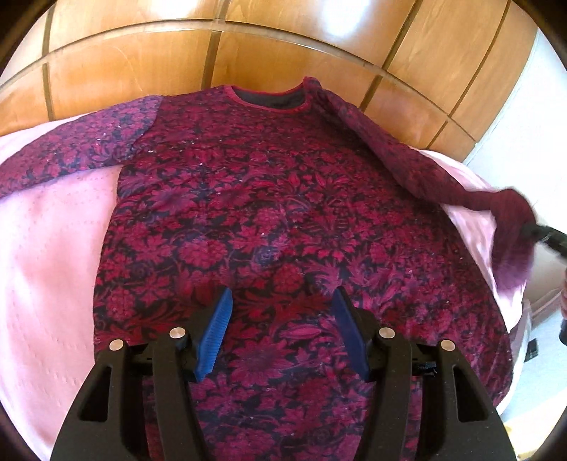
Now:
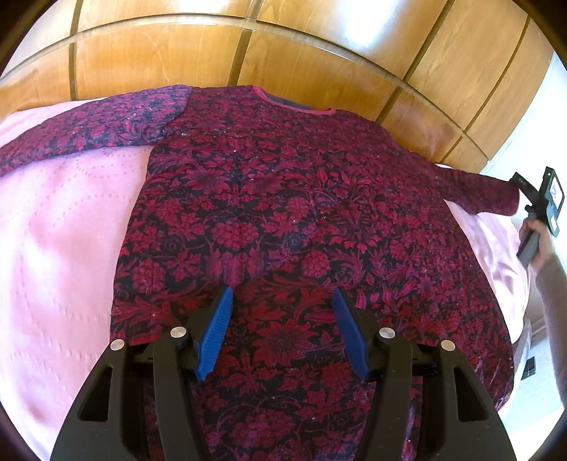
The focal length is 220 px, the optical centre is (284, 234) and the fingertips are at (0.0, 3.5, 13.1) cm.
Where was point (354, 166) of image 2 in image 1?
[330, 165]
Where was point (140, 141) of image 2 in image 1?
[111, 161]
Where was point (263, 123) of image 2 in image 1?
[234, 128]
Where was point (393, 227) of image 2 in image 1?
[374, 228]
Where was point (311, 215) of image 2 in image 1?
[282, 225]
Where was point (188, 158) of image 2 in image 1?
[154, 178]
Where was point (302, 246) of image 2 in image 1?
[273, 260]
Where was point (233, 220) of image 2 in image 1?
[200, 238]
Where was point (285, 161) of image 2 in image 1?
[254, 169]
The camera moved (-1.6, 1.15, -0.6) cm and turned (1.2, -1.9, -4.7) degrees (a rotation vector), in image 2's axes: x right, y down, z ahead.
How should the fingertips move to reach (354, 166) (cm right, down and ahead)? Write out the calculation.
In image 1: (330, 165)
Lens distortion: too large to triangulate
Estimated depth ~ 22.9 cm
Right of the camera ~ 7.9 cm
Down from the camera ~ -7.6 cm
Offset = (right, down, depth) - fingertips = (7.9, -7.6, 22.9) - (0.0, 3.5, 13.1) = (7.9, -11.1, 9.8) cm
Between the fingers? no
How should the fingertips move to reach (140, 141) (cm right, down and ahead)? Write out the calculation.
In image 1: (111, 161)
Lens distortion: too large to triangulate
Estimated depth ~ 17.9 cm
Right of the camera ~ -15.1 cm
Down from the camera ~ -9.8 cm
Offset = (right, down, depth) - fingertips = (-15.1, -9.8, 17.9) - (0.0, 3.5, 13.1) = (-15.1, -13.3, 4.8) cm
Between the fingers? no
